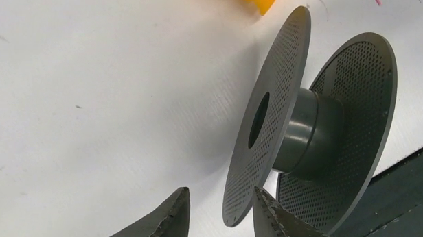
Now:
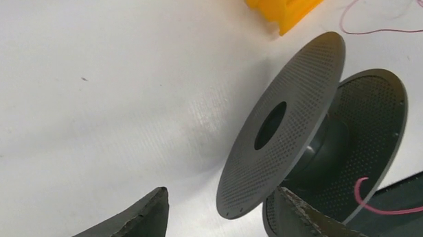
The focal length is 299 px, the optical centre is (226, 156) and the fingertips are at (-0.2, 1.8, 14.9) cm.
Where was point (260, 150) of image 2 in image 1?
[251, 148]
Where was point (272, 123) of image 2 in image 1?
[261, 117]
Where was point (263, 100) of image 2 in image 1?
[255, 89]
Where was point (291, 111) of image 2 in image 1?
[271, 102]
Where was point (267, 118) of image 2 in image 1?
[258, 110]
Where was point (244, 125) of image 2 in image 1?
[243, 118]
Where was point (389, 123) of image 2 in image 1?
[379, 99]
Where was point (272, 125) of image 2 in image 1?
[261, 119]
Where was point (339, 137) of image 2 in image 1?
[334, 117]
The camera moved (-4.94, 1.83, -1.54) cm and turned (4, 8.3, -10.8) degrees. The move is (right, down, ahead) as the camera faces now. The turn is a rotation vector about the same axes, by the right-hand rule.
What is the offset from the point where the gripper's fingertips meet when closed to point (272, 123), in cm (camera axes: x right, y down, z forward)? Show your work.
Match in image 1: (261, 117)
Lens distortion: small
With the camera's turn undone = (261, 117) rotated by (-4, -8.3, 10.8) degrees = (222, 141)
Parallax in x = 222 - 272 = -50 px
Pixels from centre = 222 - 226 = -4 px
Depth = (focal length × move right - pixels from centre × move ahead) / parallax = (299 × (-4.94) - (-4) × (-1.54)) / (-50) = (-1477.06 - 6.16) / (-50) = -1483.22 / (-50) = 29.7 cm
Right of the camera = (x - centre x) × depth / focal length = (272 - 226) × 29.7 / 299 = 4.6 cm
Down from the camera = (y - centre y) × depth / focal length = (123 - 156) × 29.7 / 299 = -3.3 cm
Offset = (right, down, depth) - fingertips = (4.6, -3.3, 29.7) - (-0.2, 1.8, 14.9) = (4.8, -5.1, 14.8) cm
Would the fingertips close on that exact spot? no
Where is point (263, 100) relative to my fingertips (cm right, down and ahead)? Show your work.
Match in image 1: (255, 89)
Lens distortion: small
With the camera's turn undone = (255, 89) rotated by (-4, -8.3, 10.8) degrees = (222, 113)
Parallax in x = 222 - 263 = -41 px
Pixels from centre = 222 - 226 = -4 px
Depth = (focal length × move right - pixels from centre × move ahead) / parallax = (299 × (-4.94) - (-4) × (-1.54)) / (-41) = (-1477.06 - 6.16) / (-41) = -1483.22 / (-41) = 36.2 cm
Right of the camera = (x - centre x) × depth / focal length = (263 - 226) × 36.2 / 299 = 4.5 cm
Down from the camera = (y - centre y) × depth / focal length = (100 - 156) × 36.2 / 299 = -6.8 cm
Offset = (right, down, depth) - fingertips = (4.5, -6.8, 36.2) - (-0.2, 1.8, 14.9) = (4.7, -8.6, 21.3) cm
Would the fingertips close on that exact spot? no
